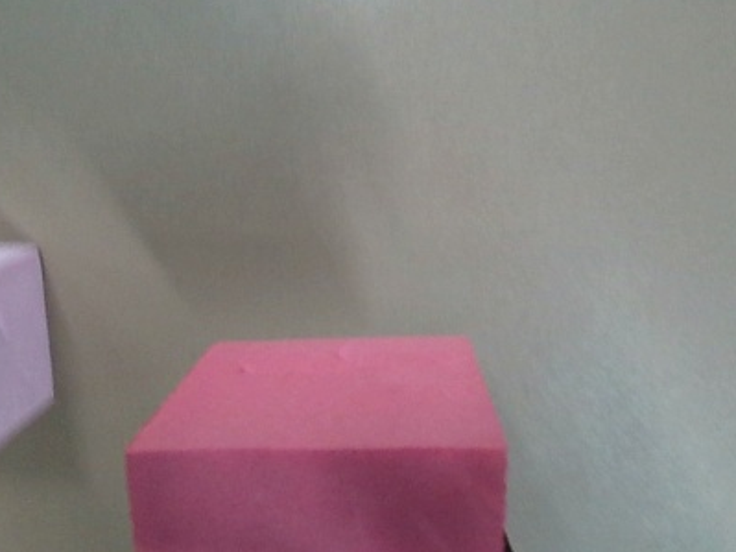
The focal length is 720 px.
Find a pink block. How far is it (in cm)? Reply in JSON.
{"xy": [320, 480], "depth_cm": 10.9}
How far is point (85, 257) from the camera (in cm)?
26.8
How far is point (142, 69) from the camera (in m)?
0.250
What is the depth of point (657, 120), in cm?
24.9
